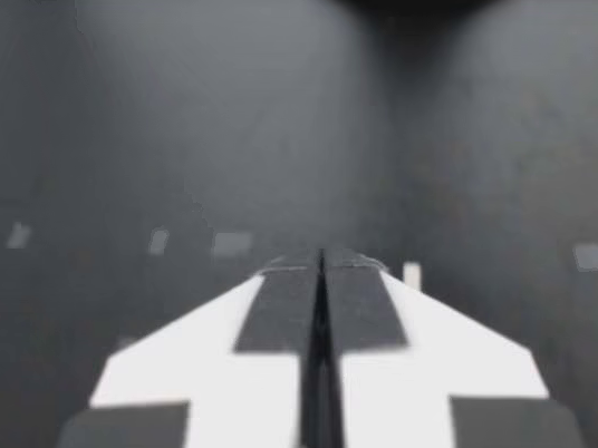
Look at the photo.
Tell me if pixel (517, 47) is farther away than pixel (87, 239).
yes
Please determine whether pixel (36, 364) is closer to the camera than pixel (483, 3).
yes
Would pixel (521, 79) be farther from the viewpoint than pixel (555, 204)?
yes
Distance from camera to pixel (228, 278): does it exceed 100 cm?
no
